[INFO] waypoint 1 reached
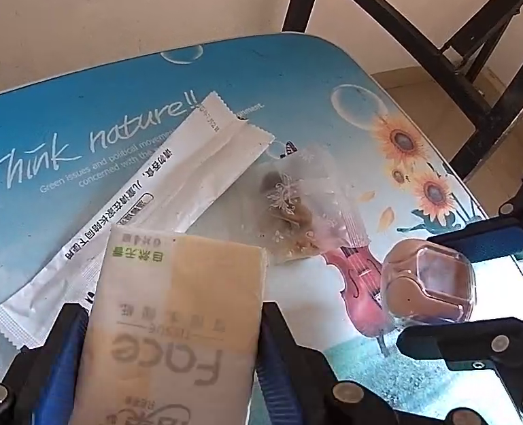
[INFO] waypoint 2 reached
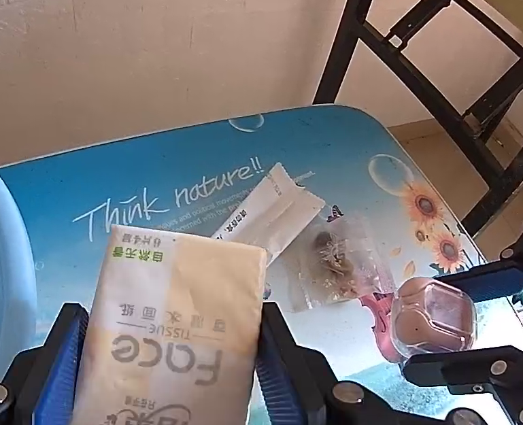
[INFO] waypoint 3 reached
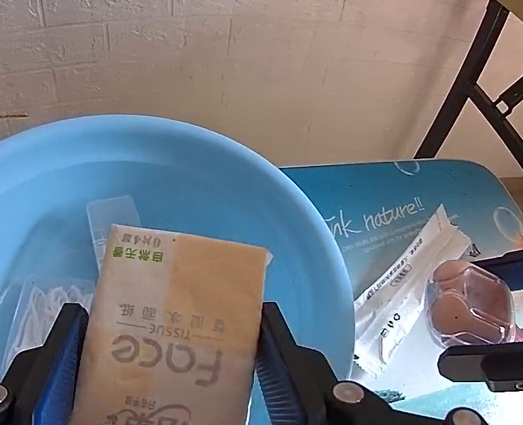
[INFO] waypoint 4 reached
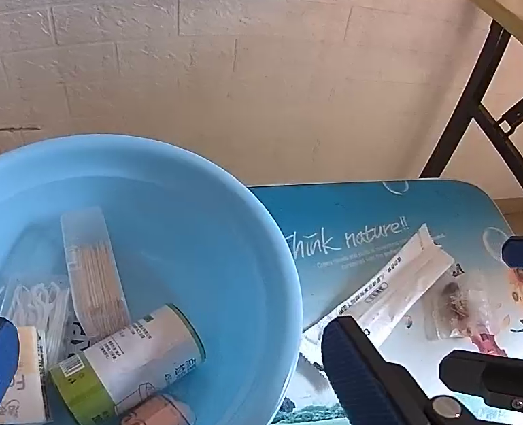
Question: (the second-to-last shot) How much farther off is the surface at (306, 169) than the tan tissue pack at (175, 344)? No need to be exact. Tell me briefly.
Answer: Close to 0.30 meters.

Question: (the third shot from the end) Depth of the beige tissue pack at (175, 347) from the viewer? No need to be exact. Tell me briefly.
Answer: 0.10 meters, roughly.

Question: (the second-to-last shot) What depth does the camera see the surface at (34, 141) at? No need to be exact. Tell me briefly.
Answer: Close to 0.24 meters.

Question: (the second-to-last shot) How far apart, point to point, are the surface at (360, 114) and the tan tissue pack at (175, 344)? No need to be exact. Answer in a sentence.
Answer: That's roughly 0.84 meters.

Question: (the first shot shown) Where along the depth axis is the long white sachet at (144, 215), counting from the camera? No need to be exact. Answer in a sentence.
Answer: It's roughly 0.20 meters from the lens.

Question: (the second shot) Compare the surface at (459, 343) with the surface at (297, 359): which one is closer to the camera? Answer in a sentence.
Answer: The surface at (297, 359) sits closer.

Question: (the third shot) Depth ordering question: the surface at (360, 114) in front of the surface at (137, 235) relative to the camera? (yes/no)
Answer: no

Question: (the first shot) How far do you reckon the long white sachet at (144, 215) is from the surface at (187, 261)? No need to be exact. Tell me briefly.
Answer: About 0.10 meters apart.

